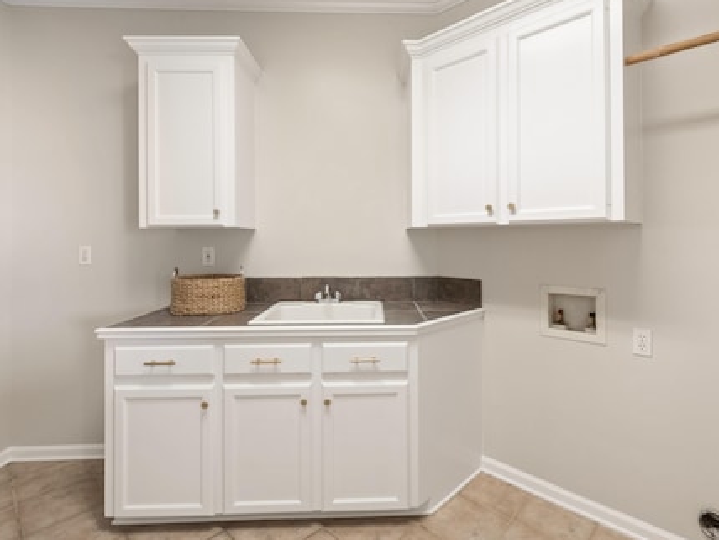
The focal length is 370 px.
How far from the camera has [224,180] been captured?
1.92 metres

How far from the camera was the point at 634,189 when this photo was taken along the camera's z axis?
1279 mm

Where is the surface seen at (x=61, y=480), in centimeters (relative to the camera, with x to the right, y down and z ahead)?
(-151, 107, 223)

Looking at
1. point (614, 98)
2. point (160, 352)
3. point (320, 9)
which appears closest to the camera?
point (614, 98)

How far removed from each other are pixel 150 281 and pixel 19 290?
71 cm

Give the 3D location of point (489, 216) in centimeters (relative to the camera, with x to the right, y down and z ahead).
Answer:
(61, -25, 159)

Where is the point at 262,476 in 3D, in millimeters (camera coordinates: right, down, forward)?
(-386, 867, 1722)

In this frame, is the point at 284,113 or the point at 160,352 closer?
the point at 160,352

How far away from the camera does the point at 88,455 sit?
243 cm

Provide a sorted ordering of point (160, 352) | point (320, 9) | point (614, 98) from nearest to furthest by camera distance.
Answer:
point (614, 98) < point (160, 352) < point (320, 9)

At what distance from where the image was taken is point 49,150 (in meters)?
2.29

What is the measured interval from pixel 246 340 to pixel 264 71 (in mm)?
1565

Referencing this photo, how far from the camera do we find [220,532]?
175 centimetres

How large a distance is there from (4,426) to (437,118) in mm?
2916

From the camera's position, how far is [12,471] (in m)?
2.34

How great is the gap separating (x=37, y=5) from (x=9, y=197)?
1.11 metres

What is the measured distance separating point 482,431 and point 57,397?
242 centimetres

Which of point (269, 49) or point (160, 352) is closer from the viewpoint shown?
point (160, 352)

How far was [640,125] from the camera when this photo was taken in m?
1.31

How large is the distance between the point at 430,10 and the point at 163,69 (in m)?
1.50

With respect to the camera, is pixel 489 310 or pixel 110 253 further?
pixel 110 253

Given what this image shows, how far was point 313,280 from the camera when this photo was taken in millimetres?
2253

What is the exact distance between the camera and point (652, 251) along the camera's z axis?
1350 millimetres
